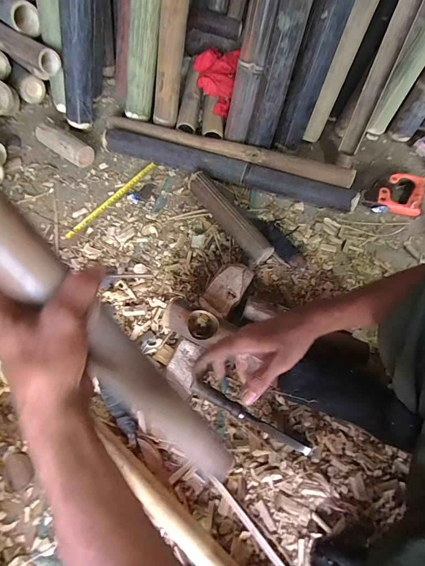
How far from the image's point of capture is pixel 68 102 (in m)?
0.808

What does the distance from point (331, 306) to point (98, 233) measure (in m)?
0.568

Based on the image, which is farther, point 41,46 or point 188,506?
point 41,46

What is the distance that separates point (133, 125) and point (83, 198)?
0.236 metres

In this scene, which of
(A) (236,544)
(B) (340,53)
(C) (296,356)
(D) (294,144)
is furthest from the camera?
(D) (294,144)

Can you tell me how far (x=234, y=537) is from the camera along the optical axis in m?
0.507

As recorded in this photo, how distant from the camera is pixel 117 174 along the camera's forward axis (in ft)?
2.662

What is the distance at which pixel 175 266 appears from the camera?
70.5 centimetres

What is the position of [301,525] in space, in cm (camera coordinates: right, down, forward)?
(15.1, 40.9, 51.7)

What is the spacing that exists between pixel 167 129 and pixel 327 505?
891 millimetres

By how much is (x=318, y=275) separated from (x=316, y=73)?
0.463 m

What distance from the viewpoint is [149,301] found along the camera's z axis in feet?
2.174

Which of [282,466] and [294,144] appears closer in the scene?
[282,466]

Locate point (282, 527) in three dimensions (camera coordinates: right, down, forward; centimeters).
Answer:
(11.7, 41.0, 51.5)

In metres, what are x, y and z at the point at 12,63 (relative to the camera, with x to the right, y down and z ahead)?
(-0.526, -0.578, 0.813)

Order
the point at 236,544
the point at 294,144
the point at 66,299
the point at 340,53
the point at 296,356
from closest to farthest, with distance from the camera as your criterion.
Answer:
the point at 66,299, the point at 296,356, the point at 236,544, the point at 340,53, the point at 294,144

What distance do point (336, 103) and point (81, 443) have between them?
947 mm

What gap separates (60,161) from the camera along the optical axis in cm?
81.2

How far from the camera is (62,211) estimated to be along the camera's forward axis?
76.4cm

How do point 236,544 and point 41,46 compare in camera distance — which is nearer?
point 236,544

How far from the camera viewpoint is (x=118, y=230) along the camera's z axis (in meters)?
0.743

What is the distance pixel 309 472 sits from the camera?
542mm

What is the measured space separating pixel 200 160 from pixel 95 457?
2.241ft
